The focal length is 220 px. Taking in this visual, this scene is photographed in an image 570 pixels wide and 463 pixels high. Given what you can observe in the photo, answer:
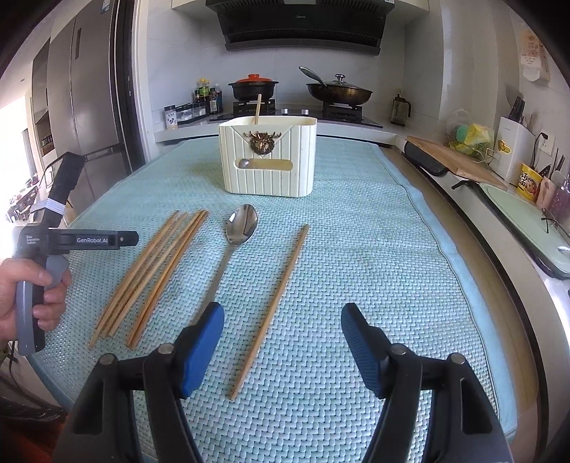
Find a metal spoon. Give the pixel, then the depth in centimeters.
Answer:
(238, 232), 27.0 centimeters

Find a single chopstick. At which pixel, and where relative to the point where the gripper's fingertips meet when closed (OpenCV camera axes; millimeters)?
[274,306], offset (-8, 19, 68)

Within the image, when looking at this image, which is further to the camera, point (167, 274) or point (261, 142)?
point (261, 142)

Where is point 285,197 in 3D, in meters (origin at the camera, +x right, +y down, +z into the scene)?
(0.006, -0.084, 0.365)

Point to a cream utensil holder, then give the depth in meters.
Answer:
(267,160), 0.326 meters

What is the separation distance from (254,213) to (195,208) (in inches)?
4.86

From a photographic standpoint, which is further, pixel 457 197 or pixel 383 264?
pixel 457 197

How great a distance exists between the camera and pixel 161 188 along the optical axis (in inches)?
16.39

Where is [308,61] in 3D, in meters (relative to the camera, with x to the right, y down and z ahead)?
(0.157, -1.068, 0.920)

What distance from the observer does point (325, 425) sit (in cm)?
11.4

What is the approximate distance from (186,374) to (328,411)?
0.391 ft

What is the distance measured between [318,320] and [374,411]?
0.10 meters

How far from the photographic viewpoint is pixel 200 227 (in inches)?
11.68

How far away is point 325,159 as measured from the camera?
53.4 cm

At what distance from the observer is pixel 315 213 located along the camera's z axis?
1.040ft

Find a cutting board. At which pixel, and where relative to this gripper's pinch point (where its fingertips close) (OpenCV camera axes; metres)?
(452, 160), offset (0.415, -0.246, 0.253)

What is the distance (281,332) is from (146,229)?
265 mm

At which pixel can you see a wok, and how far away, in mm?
[338, 93], 742 mm

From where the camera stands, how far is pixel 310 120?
1.186ft

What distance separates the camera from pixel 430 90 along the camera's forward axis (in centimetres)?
62.5

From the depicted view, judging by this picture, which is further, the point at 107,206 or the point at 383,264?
the point at 107,206

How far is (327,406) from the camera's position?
127 millimetres

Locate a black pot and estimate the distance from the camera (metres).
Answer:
(253,89), 0.820 metres
